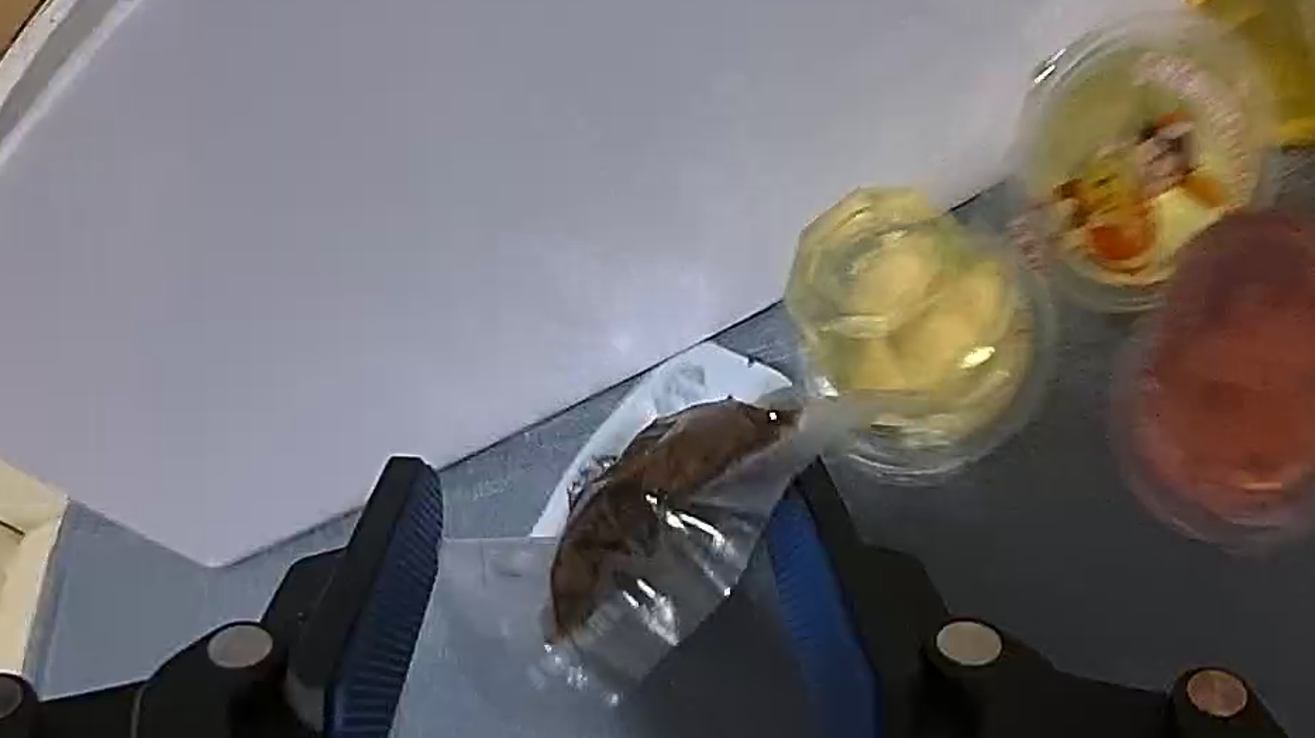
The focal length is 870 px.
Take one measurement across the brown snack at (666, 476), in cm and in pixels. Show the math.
True size ~ 3.8 cm
Opposite edges: (550, 586), (745, 403)
Size in the image = sqrt((745 - 550)**2 + (586 - 403)**2) = 267 px
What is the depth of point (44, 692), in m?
0.246
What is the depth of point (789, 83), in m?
0.126
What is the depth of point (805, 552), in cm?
9.4
